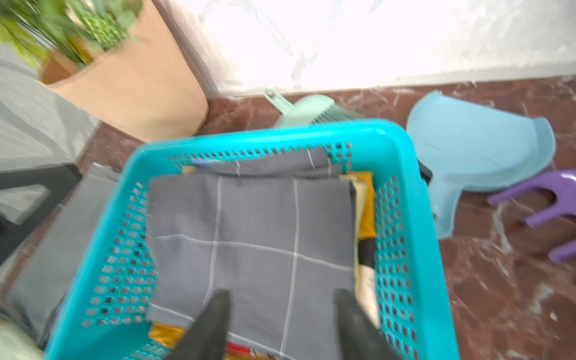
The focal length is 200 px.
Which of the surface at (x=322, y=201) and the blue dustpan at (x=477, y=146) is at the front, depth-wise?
the surface at (x=322, y=201)
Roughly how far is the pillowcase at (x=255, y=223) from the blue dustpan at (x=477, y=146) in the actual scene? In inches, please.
11.9 in
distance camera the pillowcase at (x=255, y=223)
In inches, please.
9.7 in
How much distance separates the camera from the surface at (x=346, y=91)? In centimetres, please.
37.4 cm
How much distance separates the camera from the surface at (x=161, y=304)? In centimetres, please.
25.6 cm
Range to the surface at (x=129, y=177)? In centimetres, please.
28.5 cm
